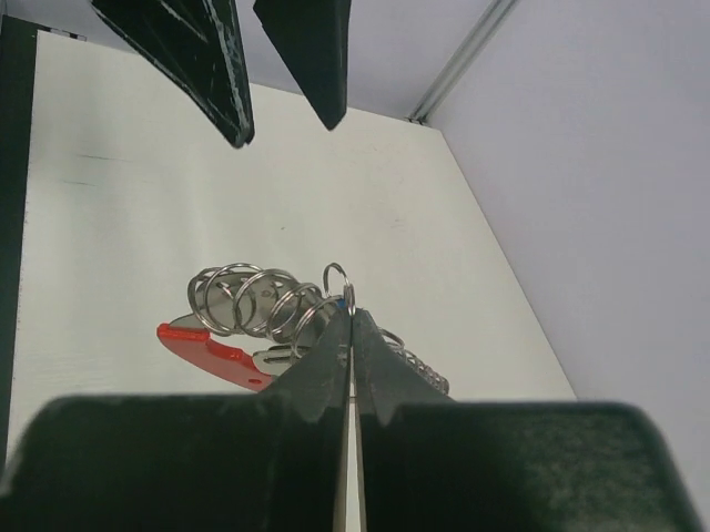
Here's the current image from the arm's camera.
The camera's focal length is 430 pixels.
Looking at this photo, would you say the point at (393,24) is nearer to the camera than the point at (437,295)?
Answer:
No.
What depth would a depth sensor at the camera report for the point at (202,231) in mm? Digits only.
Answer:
500
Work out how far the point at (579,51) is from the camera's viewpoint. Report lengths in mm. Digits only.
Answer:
662
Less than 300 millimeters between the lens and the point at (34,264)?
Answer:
No.
